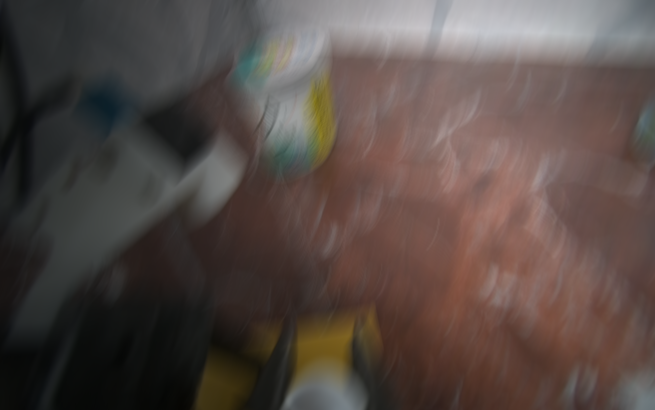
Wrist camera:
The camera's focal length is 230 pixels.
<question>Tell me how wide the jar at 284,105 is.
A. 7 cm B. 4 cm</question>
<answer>A</answer>
